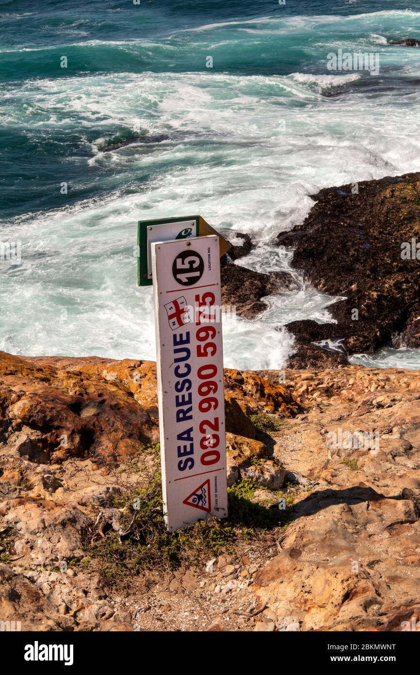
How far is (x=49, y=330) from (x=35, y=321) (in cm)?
47

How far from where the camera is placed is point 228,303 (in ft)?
43.3

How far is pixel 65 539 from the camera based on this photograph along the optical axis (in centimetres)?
515

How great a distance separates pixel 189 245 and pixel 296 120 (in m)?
20.5

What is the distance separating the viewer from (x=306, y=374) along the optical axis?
1042 centimetres

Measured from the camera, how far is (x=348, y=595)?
441 centimetres

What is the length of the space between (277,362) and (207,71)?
23.9 metres

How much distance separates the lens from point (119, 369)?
25.8 ft

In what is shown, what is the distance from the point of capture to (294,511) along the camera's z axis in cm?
577

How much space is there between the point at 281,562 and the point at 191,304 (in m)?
2.10

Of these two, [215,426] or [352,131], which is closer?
[215,426]

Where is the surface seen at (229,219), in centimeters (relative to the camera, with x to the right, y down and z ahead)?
(49, -293, 1617)

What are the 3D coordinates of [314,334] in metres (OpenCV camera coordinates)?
(1.97, -0.06, 12.23)

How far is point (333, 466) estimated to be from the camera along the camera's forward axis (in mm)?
6645

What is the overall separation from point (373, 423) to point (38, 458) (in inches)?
149

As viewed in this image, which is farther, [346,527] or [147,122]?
[147,122]

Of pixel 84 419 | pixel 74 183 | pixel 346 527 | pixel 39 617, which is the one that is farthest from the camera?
pixel 74 183

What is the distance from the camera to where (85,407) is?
22.1ft

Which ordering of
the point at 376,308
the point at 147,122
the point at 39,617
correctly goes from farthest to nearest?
1. the point at 147,122
2. the point at 376,308
3. the point at 39,617

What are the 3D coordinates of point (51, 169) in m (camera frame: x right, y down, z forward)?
(-5.19, -5.51, 21.27)

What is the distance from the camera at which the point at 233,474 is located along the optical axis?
20.1ft

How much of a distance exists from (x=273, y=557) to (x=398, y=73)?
29241mm
